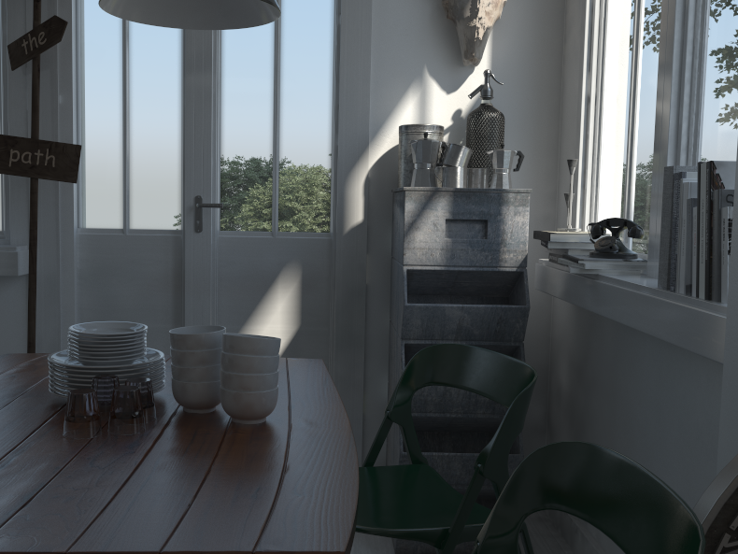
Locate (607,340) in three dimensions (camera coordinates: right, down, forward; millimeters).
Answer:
(921, 246, 3254)

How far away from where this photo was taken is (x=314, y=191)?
399 centimetres

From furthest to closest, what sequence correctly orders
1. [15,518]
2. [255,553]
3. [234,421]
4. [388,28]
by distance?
1. [388,28]
2. [234,421]
3. [15,518]
4. [255,553]

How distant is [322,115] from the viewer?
397 cm

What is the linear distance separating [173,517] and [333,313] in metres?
2.66

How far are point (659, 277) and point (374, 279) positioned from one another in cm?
177

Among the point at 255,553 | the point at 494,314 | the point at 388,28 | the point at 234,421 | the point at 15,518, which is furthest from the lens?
the point at 388,28

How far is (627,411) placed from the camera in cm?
303

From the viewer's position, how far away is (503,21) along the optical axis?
3.91 metres

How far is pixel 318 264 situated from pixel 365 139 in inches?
25.2

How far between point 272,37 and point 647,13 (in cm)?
170

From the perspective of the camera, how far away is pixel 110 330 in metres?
2.22

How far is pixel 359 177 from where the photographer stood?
392cm

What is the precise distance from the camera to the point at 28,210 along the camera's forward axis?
3.86m

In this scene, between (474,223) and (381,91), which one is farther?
(381,91)

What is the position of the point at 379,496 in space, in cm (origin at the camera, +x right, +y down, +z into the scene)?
(3, 66, 251)

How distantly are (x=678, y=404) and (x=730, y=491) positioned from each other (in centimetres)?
104

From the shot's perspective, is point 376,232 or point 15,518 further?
point 376,232

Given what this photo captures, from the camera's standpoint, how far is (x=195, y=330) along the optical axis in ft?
7.00

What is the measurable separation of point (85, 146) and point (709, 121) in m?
2.75

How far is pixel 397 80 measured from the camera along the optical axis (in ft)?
12.8

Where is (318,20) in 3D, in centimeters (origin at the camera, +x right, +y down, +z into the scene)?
(-24, -122, 393)

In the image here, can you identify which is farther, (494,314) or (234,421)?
(494,314)
